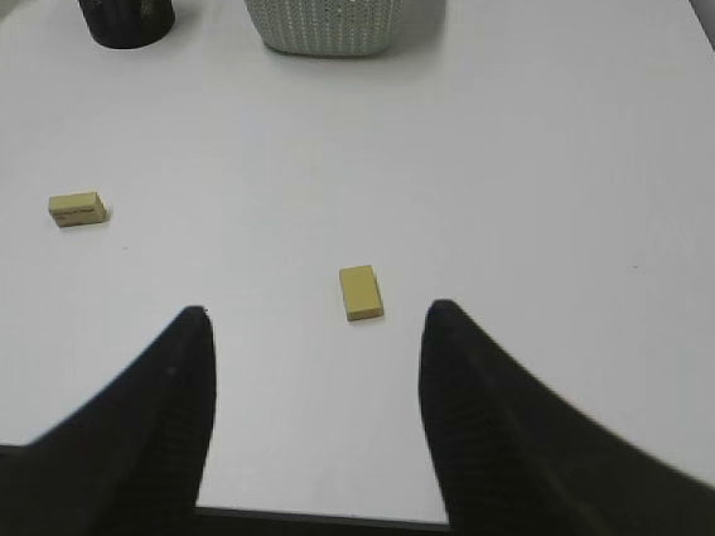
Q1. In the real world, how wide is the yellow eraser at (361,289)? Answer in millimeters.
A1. 21 mm

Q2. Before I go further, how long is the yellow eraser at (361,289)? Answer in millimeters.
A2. 32 mm

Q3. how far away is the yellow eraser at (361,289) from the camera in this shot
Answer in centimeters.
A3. 37.3 cm

